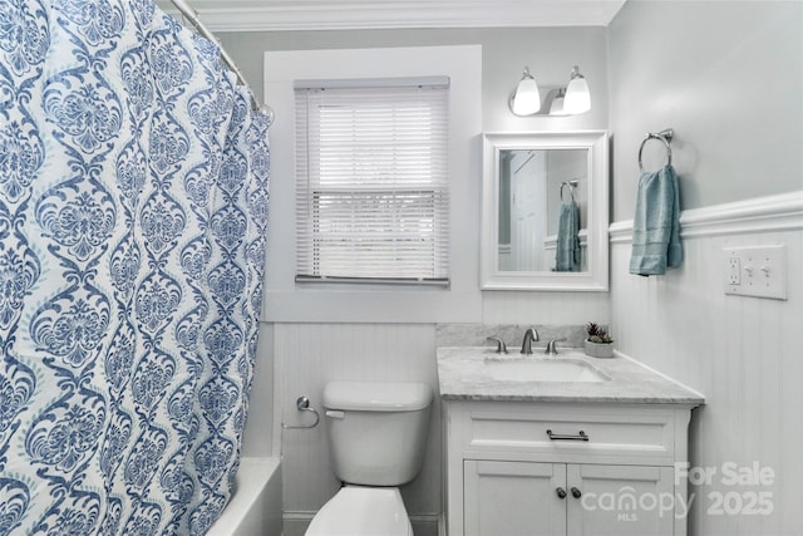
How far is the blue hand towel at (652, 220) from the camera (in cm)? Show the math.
Opposite edges: (661, 168), (661, 275)
Physical size ≈ 34.5 cm
Size in pixels = 275 − 168 = 107 px
Focal length ≈ 410 px
Distance = focal length × physical size / size in pixels = 410 × 34.5 / 107 = 132.2 cm
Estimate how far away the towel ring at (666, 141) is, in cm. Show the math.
Opposite edges: (672, 128), (641, 171)
Physical size ≈ 17.7 cm
Size in pixels = √((672 − 641)² + (171 − 128)²) = 53 px
Distance = focal length × physical size / size in pixels = 410 × 17.7 / 53 = 136.9 cm
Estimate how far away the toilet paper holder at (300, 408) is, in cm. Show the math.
Opposite edges: (282, 424), (318, 424)
Physical size ≈ 16.8 cm
Size in pixels = 318 − 282 = 36 px
Distance = focal length × physical size / size in pixels = 410 × 16.8 / 36 = 191.3 cm
